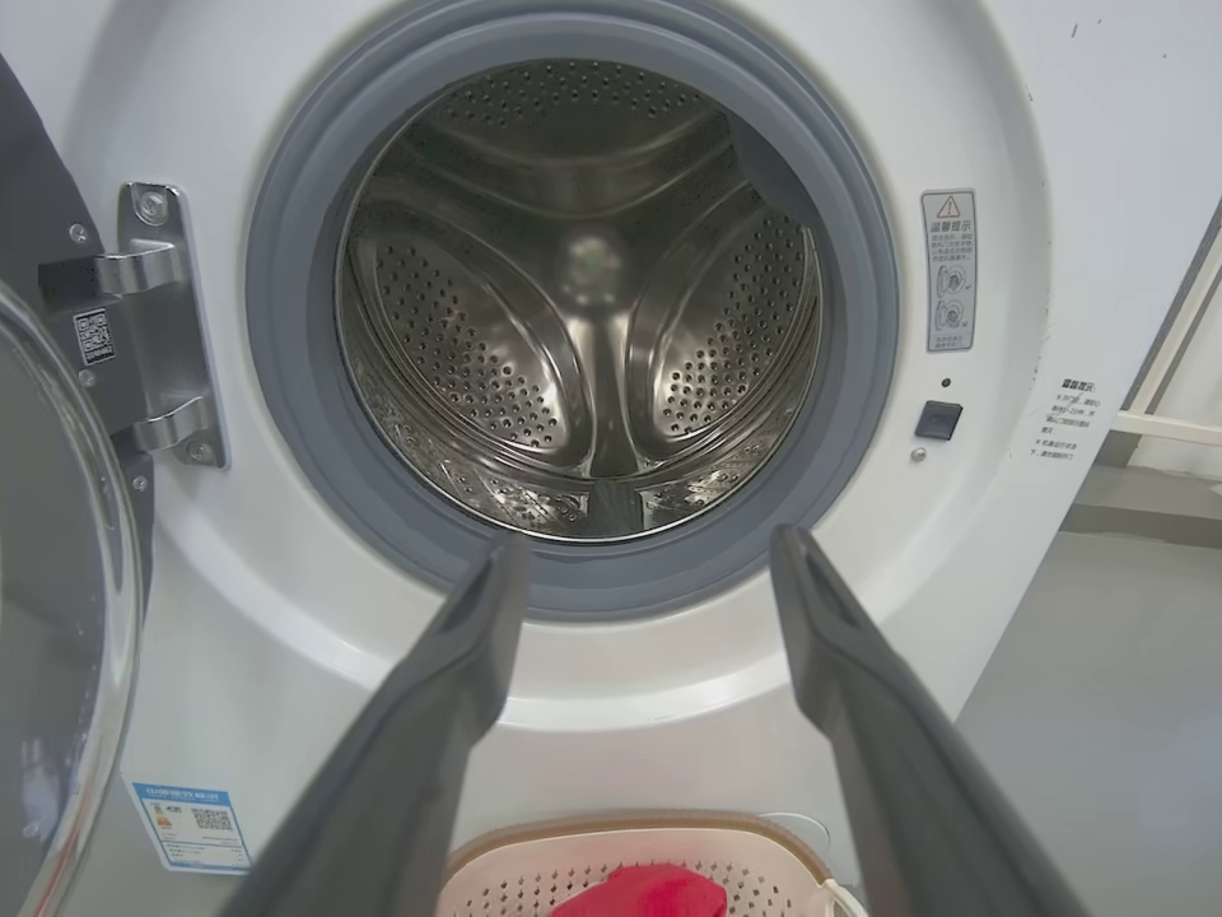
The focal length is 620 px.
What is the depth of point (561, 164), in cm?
58.3
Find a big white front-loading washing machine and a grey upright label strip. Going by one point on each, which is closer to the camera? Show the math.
Big white front-loading washing machine: at (1106, 191), depth ≈ 28.8 cm
Grey upright label strip: at (948, 271), depth ≈ 32.0 cm
Depths: 28.8 < 32.0
Closer to the camera: big white front-loading washing machine
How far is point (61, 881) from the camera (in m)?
0.175
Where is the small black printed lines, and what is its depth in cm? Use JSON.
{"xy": [1066, 417], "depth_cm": 34.3}
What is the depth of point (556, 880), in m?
0.471
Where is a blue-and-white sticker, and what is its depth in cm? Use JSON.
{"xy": [191, 825], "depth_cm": 46.1}
